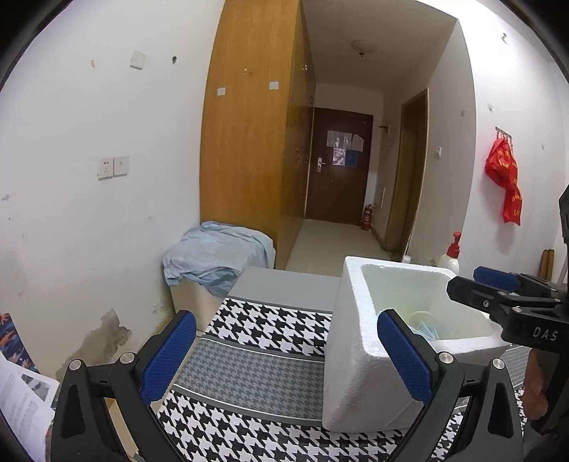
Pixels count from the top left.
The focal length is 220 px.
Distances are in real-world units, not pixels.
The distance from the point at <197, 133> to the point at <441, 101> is 2.0m.
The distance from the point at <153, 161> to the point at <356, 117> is 3.5m.
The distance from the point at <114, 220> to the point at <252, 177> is 0.9m.
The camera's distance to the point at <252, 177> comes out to 1.4m.
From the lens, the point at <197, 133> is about 1.2m away.
